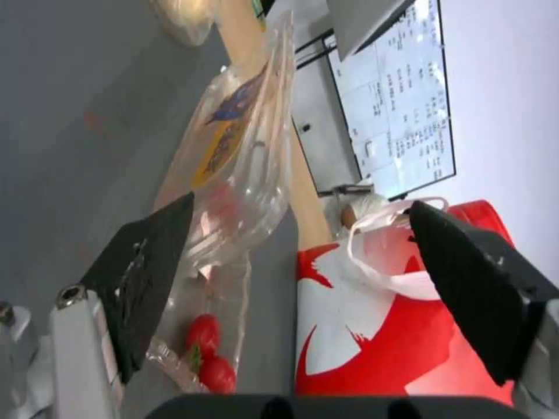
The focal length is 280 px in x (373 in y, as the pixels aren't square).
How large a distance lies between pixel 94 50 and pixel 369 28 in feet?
5.045

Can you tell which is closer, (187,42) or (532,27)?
(187,42)

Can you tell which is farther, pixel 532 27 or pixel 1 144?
pixel 532 27

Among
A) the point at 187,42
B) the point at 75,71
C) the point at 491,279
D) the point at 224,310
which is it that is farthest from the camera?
the point at 187,42

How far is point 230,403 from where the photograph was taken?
5.0cm

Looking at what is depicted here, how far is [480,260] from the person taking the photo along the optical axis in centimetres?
8.5

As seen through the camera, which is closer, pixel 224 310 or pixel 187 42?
pixel 224 310

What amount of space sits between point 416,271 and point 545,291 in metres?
0.274

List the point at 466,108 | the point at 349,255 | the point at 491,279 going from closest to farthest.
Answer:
the point at 491,279
the point at 349,255
the point at 466,108

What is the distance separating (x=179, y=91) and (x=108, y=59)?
3.15 inches

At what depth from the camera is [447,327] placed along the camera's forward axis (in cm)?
28.9

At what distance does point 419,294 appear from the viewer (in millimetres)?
293

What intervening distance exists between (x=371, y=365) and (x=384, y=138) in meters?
3.204

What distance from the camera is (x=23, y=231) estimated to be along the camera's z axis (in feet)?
0.438

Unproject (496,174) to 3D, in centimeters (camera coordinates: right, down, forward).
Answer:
(239.3, -30.0, 307.8)

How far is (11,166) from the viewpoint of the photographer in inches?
5.31

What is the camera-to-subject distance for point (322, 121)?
11.255 feet

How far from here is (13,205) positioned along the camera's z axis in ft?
0.435

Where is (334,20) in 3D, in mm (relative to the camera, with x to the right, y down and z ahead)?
(342, -890, 1745)

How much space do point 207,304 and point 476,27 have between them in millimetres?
3136

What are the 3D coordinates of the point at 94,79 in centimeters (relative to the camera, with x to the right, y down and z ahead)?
(-12.5, -6.7, 18.9)

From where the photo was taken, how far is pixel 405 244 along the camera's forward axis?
0.359 metres

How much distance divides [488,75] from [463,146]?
1.873 feet
